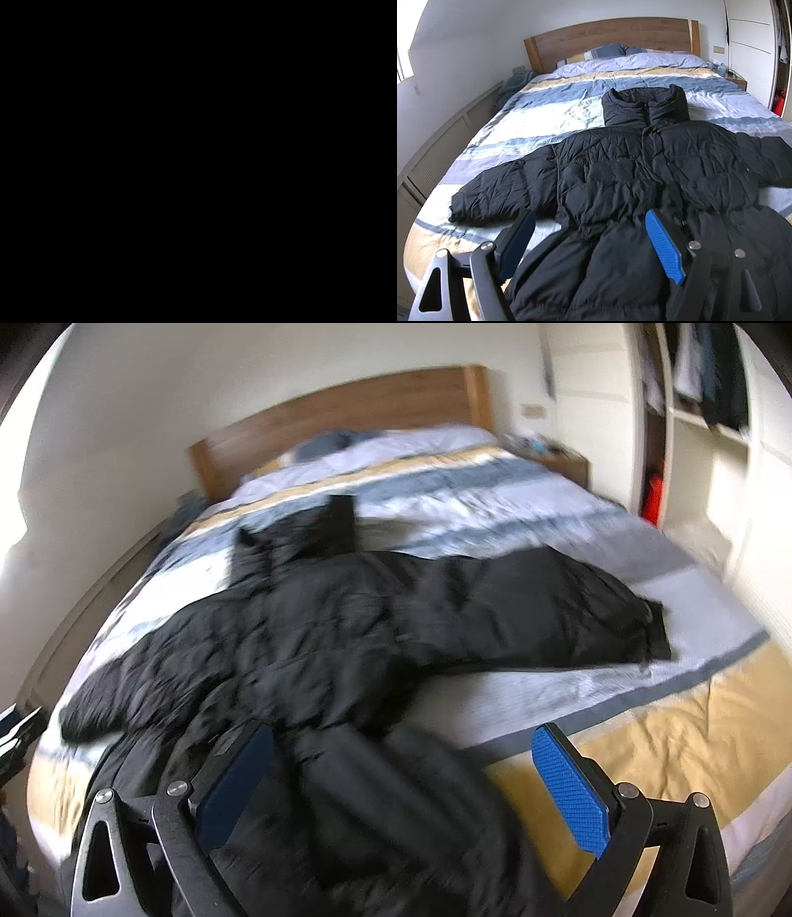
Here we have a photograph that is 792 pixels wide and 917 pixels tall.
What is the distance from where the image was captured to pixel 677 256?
6.4cm

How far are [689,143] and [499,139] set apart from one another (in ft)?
2.392

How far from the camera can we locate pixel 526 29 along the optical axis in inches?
54.27

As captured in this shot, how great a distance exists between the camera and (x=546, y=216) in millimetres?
352

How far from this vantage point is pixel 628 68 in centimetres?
128.2

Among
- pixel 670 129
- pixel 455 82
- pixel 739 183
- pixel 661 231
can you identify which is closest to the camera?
pixel 661 231

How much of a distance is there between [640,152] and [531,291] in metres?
0.386

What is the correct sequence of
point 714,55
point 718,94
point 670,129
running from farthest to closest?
point 714,55 → point 718,94 → point 670,129

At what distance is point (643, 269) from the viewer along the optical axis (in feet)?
0.630

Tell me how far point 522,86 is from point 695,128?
1.576 metres

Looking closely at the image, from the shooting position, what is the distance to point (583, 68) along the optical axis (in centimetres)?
134.8

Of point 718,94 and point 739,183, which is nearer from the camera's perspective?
point 739,183

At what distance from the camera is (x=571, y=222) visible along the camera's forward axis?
294 mm

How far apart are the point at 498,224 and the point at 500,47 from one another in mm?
2037

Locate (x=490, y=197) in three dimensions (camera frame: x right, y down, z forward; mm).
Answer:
(-252, 87, 363)

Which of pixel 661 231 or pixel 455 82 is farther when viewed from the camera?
pixel 455 82

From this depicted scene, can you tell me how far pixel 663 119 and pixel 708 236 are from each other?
14.85 inches

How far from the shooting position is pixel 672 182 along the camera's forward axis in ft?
1.123

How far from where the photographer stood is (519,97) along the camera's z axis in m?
1.146

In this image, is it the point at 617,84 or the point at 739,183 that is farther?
the point at 617,84

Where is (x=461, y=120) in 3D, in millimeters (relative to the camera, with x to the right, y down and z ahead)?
(-1167, -357, 1176)

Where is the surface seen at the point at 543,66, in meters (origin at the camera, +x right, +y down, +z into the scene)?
(-0.547, -1.015, 1.631)

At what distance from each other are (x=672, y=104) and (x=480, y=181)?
24.62 inches
